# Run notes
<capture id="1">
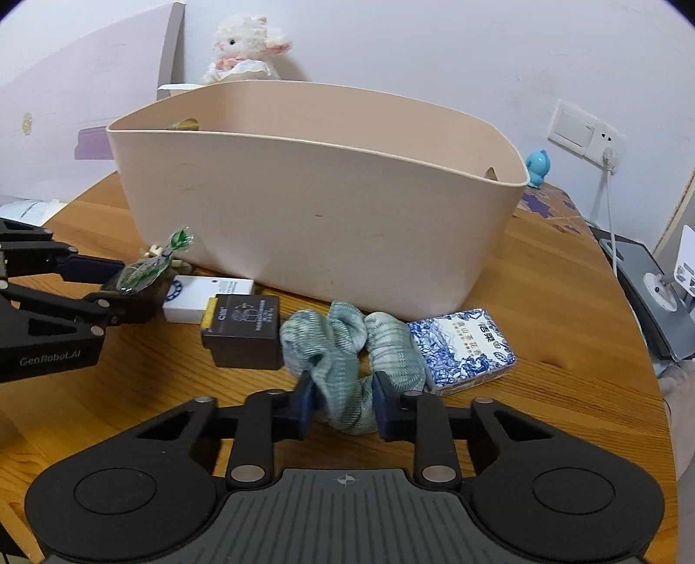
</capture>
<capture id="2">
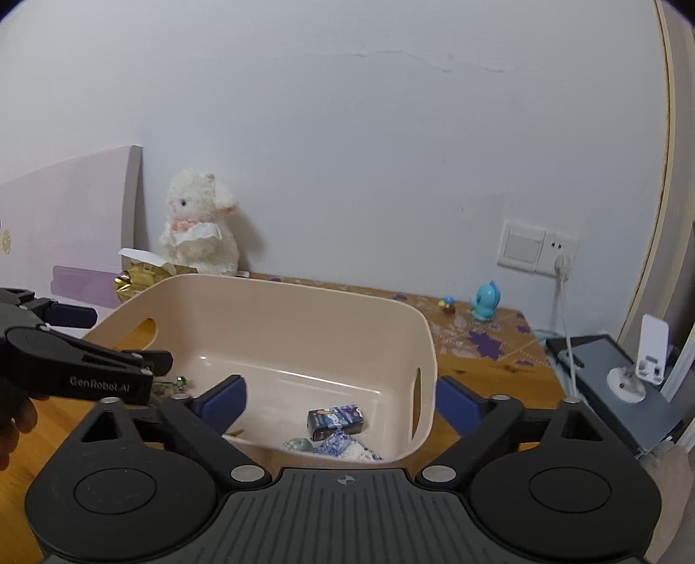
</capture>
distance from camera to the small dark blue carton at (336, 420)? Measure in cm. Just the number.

30.0

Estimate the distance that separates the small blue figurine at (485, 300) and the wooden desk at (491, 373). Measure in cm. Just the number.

16.3

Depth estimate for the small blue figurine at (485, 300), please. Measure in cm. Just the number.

53.4

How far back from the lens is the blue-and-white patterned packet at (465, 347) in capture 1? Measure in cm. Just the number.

18.6

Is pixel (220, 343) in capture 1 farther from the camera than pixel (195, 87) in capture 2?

No

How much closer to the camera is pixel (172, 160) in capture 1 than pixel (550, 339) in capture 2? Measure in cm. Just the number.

41.6

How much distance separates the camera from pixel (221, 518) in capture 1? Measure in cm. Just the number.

4.3

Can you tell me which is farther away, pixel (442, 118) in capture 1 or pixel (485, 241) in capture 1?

pixel (442, 118) in capture 1

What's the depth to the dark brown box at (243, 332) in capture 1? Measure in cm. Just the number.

16.7

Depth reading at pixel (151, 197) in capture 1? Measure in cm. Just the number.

19.0

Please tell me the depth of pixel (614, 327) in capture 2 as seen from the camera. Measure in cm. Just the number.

58.1

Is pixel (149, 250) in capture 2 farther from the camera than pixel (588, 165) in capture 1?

Yes

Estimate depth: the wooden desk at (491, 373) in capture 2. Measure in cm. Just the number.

41.6

